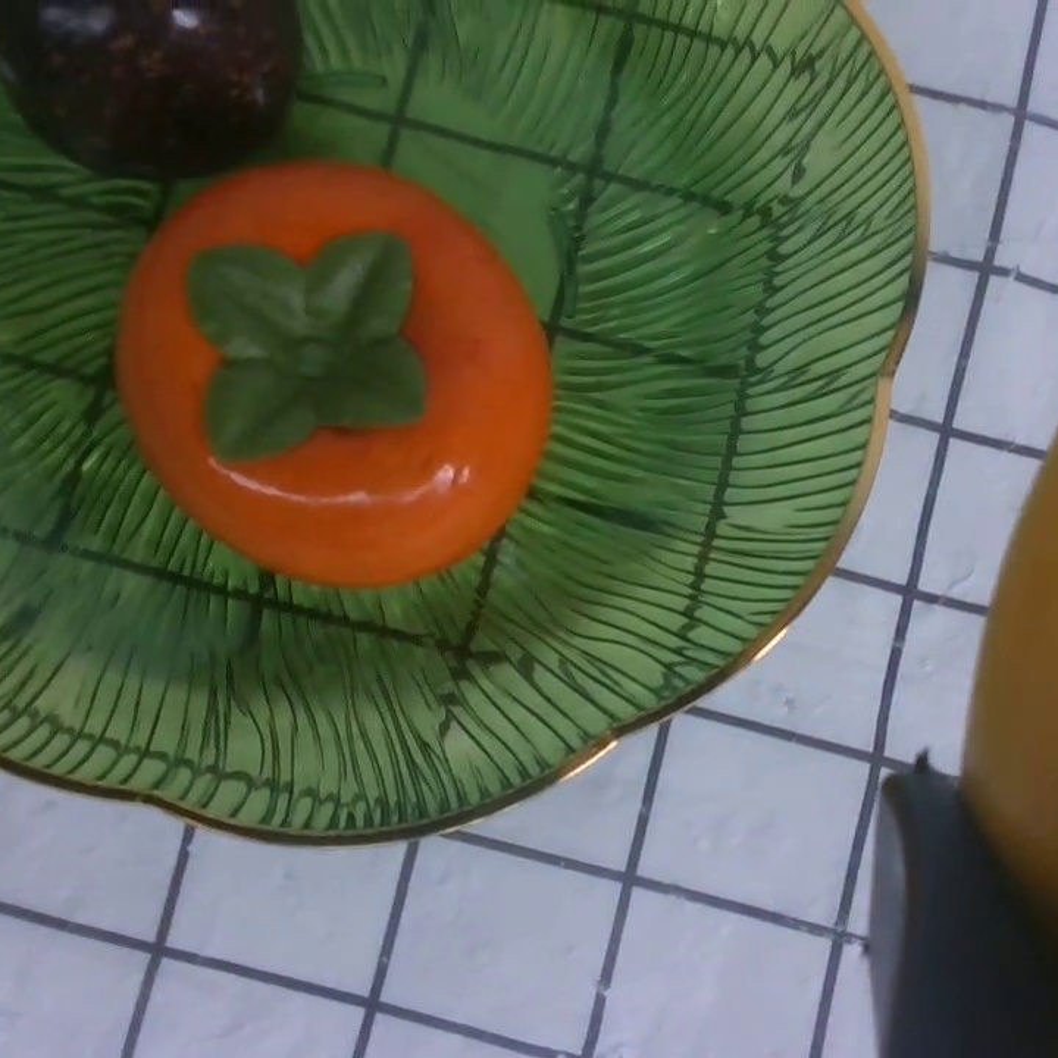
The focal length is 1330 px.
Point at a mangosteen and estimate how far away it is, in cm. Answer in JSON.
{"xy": [147, 83], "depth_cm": 27.3}
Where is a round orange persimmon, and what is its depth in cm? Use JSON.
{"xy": [357, 512], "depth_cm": 25.9}
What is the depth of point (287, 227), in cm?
26.2
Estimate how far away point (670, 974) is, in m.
0.296
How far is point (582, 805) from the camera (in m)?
0.302
